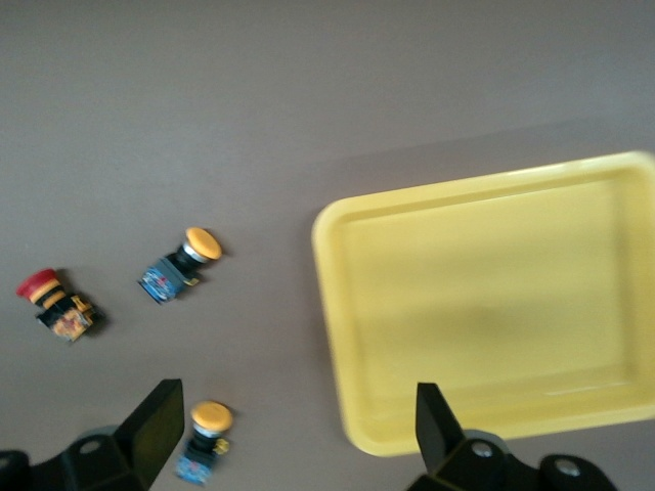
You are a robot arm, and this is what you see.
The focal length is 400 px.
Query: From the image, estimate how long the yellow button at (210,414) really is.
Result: Roughly 4.3 centimeters
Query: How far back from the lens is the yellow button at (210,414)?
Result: Roughly 40.9 centimeters
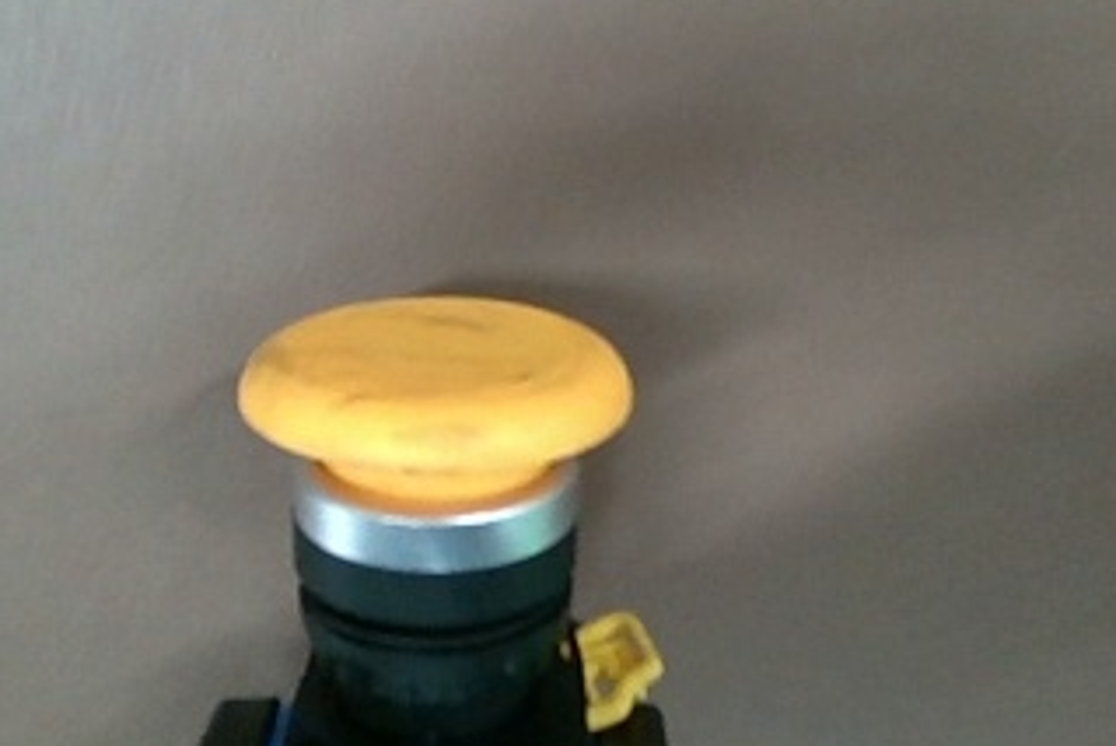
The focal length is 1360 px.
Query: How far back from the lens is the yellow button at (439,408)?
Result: Roughly 12.9 centimeters
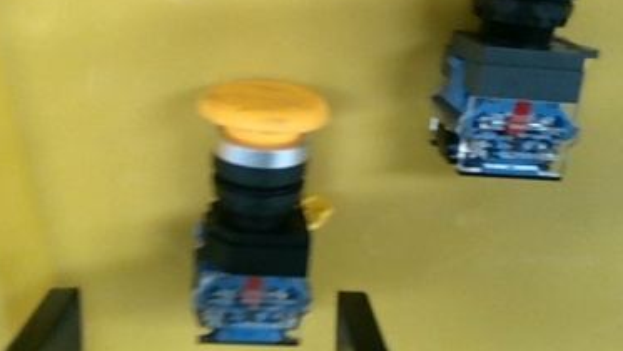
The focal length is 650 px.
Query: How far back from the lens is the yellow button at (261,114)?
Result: Roughly 18.1 centimeters
